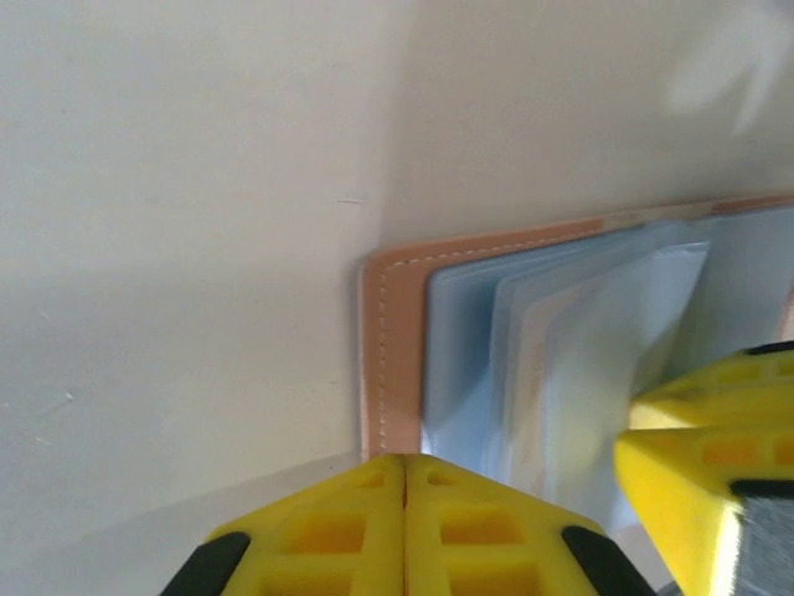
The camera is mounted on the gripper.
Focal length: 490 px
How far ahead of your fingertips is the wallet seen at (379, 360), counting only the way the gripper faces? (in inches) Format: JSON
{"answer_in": 0.3}
